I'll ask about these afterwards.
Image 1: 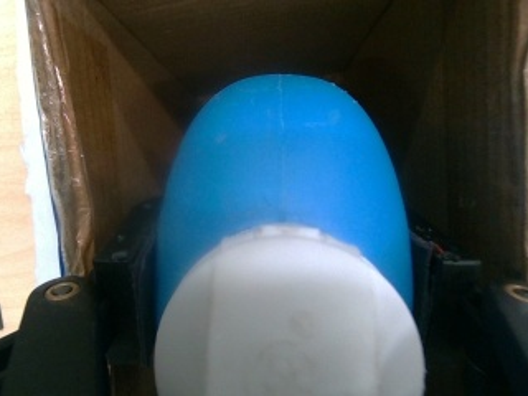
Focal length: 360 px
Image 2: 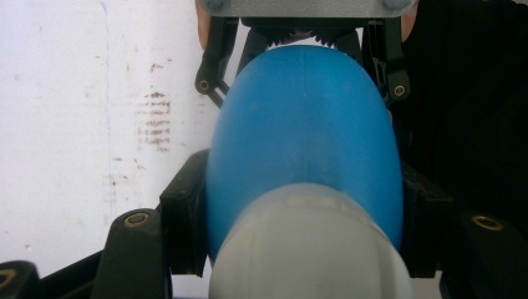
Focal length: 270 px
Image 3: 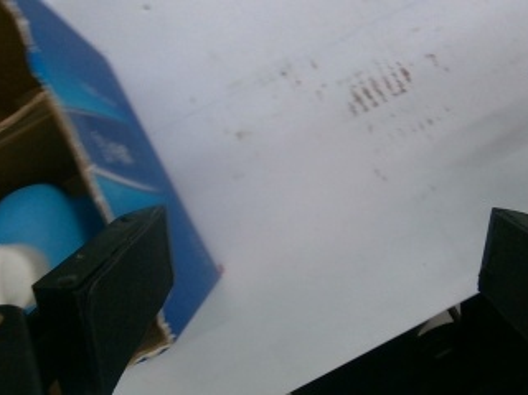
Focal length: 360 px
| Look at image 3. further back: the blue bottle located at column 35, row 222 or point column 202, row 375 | point column 202, row 375 |
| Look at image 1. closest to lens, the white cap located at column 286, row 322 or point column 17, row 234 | white cap located at column 286, row 322 |
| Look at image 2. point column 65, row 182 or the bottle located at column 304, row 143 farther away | point column 65, row 182 |
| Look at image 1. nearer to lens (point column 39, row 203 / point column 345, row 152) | point column 345, row 152 |
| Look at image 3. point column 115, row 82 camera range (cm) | 35.1 |
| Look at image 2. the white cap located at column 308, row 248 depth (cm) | 4.9 |
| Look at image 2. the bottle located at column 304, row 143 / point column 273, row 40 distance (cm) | 8.4 |
